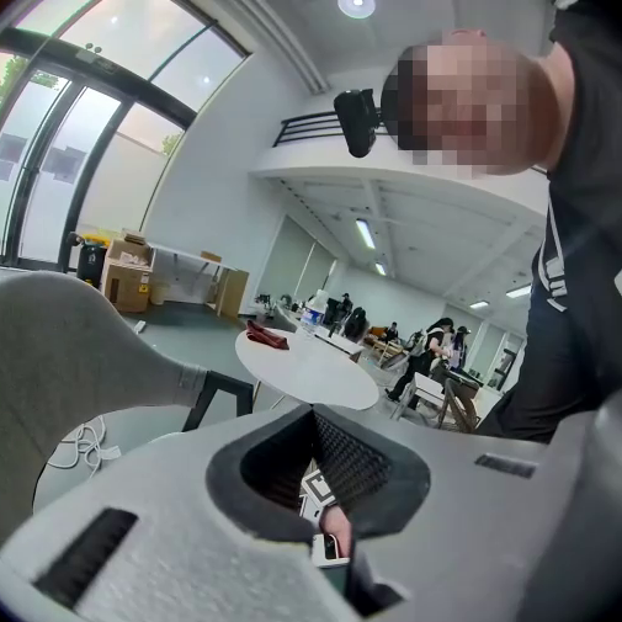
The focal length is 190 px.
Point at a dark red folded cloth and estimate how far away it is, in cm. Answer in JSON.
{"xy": [265, 336], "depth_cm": 57.6}
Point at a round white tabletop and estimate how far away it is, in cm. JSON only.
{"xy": [311, 365], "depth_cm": 55.4}
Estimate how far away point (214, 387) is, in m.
0.377
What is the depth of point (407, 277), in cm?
527.7
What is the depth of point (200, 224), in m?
2.382
